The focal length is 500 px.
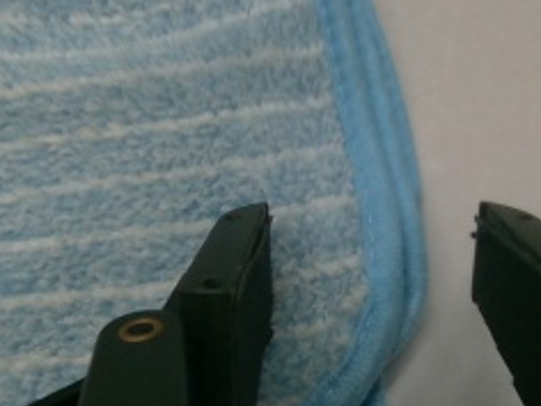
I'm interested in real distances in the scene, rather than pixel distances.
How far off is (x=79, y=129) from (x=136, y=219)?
2.8 cm

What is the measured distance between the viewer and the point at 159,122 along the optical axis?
0.13 metres

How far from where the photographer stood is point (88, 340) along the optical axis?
0.10 m

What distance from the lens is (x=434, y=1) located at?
0.16m

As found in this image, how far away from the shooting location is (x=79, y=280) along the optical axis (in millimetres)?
117

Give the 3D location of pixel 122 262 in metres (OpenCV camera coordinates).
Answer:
(-0.032, 0.013, 0.113)

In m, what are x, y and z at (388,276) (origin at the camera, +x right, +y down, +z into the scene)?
(0.027, 0.017, 0.110)

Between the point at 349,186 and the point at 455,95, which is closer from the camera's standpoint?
the point at 349,186

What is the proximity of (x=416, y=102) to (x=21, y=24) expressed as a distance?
11.1 cm

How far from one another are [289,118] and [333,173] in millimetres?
18

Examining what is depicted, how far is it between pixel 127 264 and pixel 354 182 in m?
0.06

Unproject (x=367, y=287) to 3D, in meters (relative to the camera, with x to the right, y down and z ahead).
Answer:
(0.022, 0.019, 0.110)

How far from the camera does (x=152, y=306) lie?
3.87 inches

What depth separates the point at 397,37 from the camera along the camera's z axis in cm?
15.6

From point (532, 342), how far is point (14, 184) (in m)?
0.12

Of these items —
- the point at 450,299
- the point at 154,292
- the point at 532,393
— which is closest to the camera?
the point at 532,393

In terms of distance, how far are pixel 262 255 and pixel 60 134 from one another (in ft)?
0.23

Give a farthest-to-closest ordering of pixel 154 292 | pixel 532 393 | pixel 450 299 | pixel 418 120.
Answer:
pixel 418 120 → pixel 450 299 → pixel 154 292 → pixel 532 393

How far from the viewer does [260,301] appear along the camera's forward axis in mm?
83

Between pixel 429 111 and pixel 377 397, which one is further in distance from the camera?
pixel 429 111

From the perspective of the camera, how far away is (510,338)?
80 millimetres

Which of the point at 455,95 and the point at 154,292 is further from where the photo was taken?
the point at 455,95

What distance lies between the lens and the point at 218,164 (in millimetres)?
124
